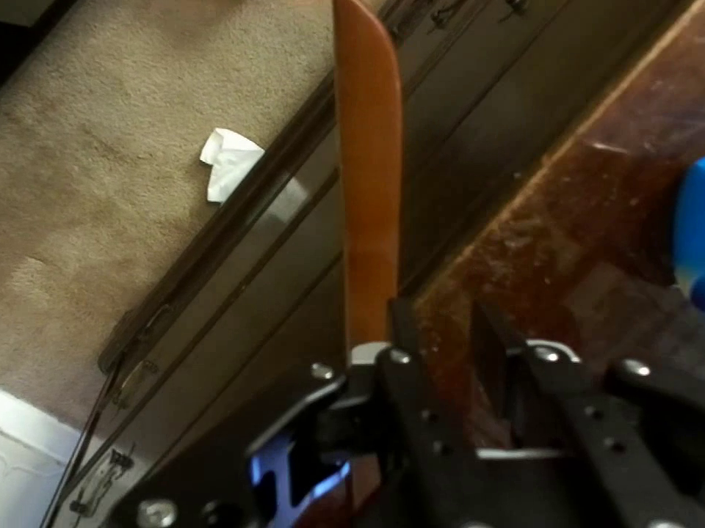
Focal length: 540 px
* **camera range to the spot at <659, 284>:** 23.7 cm
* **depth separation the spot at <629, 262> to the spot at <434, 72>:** 24.6 cm
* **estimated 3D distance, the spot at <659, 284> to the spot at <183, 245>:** 92.5 cm
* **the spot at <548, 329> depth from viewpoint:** 23.4 cm
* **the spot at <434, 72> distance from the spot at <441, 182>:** 22.1 cm
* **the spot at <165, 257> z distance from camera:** 103.3 cm
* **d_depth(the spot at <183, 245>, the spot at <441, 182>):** 74.3 cm
